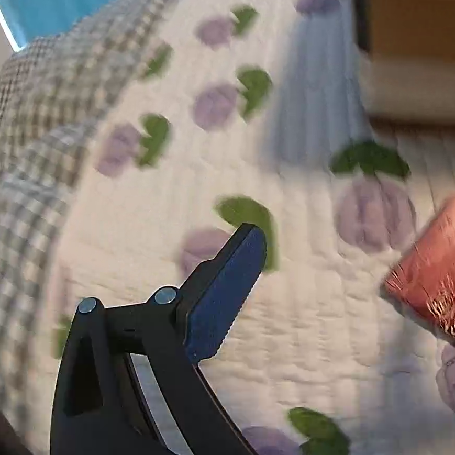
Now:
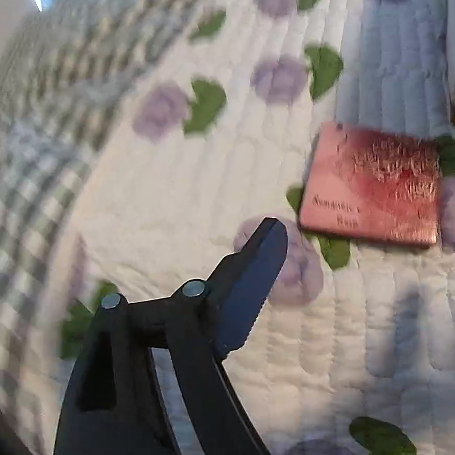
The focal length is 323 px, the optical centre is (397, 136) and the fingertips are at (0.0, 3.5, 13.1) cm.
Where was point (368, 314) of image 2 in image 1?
[295, 315]
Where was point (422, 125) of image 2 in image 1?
[343, 133]
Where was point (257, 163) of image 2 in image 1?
[198, 186]
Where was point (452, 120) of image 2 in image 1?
[372, 125]
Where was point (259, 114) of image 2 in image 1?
[200, 142]
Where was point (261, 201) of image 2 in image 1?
[202, 220]
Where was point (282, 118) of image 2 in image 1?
[219, 142]
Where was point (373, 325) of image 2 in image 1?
[298, 324]
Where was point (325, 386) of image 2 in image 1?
[262, 378]
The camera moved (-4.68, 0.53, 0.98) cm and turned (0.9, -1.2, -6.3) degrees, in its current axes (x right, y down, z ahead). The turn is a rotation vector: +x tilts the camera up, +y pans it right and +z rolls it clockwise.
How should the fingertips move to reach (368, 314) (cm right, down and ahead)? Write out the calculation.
Same point in image 1: (295, 315)
Lens distortion: too large to triangulate
Estimated depth ≈ 13.5 cm
Right of the camera ≈ -1.3 cm
Down from the camera ≈ 8.4 cm
Offset = (right, down, depth) - fingertips = (-1.3, 8.4, 13.5) - (0.0, 3.5, 13.1) = (-1.3, 4.9, 0.4) cm
Between the fingers? no
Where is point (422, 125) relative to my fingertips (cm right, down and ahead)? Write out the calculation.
Same point in image 1: (343, 133)
Lens distortion: small
Without the rotation = (343, 133) rotated by (-0.9, 1.2, 6.3) degrees = (350, 133)
Parallax in x = 350 - 422 = -72 px
Pixels from centre = 350 - 397 = -47 px
Depth = (focal length * move right - pixels from centre * move ahead) / parallax = (323 * (-4.68) - (-47) * 0.98) / (-72) = (-1511.64 - (-46.06)) / (-72) = -1465.58 / (-72) = 20.4 cm
Right of the camera = (x - centre x) * depth / focal length = (422 - 397) * 20.4 / 323 = 1.6 cm
Down from the camera = (y - centre y) * depth / focal length = (125 - 136) * 20.4 / 323 = -0.7 cm
Offset = (right, down, depth) - fingertips = (1.6, -0.7, 20.4) - (0.0, 3.5, 13.1) = (1.6, -4.2, 7.3) cm
Between the fingers? no
